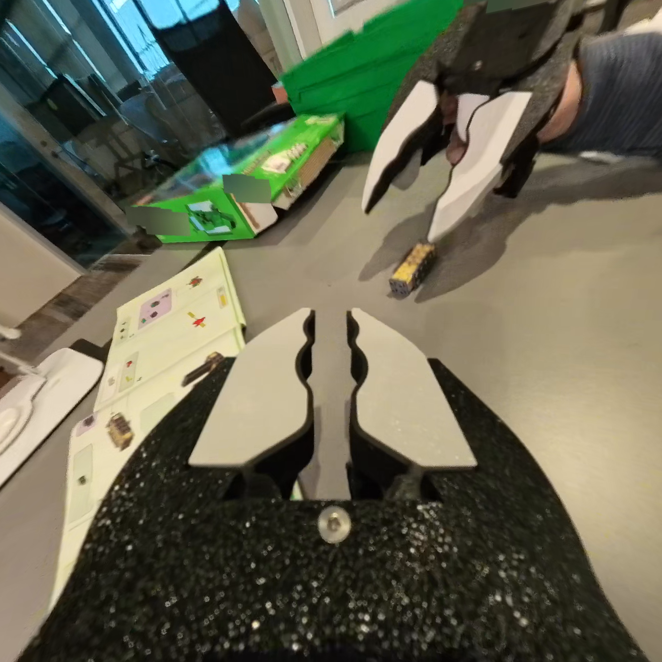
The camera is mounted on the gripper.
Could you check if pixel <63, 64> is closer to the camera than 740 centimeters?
yes
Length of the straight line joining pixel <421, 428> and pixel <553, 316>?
Straight line: 0.164 meters.
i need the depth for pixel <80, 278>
Its depth is about 3.007 meters.
